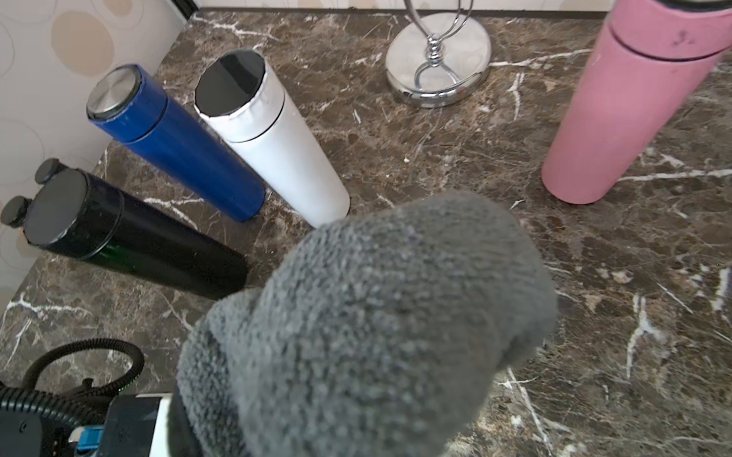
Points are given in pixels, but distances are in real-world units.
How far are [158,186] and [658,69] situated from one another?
606 mm

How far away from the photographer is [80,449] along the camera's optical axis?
0.577 ft

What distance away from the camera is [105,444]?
16.0 centimetres

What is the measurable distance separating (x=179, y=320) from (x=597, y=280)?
18.93 inches

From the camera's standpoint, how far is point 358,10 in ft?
1.85

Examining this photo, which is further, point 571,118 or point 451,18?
point 451,18

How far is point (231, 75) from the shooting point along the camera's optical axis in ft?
0.76

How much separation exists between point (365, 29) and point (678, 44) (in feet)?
1.43

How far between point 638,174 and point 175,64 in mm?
760

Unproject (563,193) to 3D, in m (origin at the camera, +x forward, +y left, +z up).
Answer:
(0.361, -0.202, 0.036)

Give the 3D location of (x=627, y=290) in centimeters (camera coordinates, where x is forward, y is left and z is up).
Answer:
(33.7, -24.0, -5.2)

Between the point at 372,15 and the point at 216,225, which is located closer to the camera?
the point at 216,225

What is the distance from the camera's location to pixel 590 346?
32.9 centimetres

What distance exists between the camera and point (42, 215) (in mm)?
232

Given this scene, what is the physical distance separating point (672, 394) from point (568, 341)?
0.08m

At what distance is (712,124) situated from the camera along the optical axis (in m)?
0.37

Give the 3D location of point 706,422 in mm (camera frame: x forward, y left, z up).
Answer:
(298, -265, -140)

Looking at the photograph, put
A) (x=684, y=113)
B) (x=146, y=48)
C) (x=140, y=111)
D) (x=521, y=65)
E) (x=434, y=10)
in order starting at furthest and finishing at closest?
(x=146, y=48) → (x=434, y=10) → (x=521, y=65) → (x=684, y=113) → (x=140, y=111)

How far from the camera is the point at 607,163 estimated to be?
0.982ft

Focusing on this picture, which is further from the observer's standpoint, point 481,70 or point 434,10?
point 434,10

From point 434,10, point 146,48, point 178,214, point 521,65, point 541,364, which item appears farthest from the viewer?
point 146,48

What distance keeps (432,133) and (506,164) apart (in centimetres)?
9.7

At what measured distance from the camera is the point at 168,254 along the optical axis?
1.009ft
